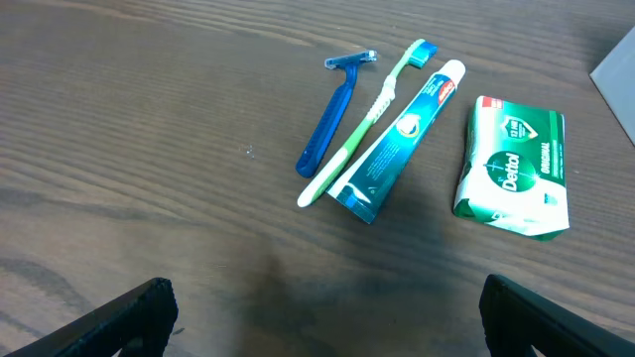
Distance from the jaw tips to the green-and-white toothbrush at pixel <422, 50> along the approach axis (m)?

0.217 metres from the fingertips.

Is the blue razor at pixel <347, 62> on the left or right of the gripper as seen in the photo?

right

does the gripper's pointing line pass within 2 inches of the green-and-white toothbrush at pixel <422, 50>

no

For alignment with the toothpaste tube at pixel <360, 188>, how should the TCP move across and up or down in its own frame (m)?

The gripper should go 0.026 metres right and 0.021 metres down.

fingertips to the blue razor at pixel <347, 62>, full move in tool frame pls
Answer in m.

The fingertips will meet the blue razor at pixel <347, 62> after a gripper-frame move of 0.023 metres right, 0.041 metres up and 0.214 metres forward.

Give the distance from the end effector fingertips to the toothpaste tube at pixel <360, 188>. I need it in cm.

Looks like 11.0 centimetres.

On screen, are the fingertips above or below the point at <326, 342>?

The fingertips appear above the point at <326, 342> in the photo.

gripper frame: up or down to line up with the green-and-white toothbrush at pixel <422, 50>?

It's up in the gripper's frame.

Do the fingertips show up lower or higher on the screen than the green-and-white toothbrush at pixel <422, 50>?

The fingertips are lower in the camera image.

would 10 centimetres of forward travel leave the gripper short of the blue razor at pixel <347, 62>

yes

